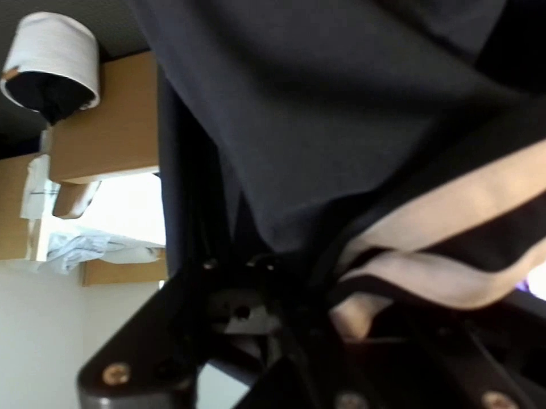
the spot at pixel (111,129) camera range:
193cm
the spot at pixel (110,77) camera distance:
196cm
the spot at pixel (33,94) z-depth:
188cm
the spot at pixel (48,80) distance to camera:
188cm
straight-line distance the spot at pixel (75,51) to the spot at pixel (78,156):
48cm
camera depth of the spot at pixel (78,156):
198cm
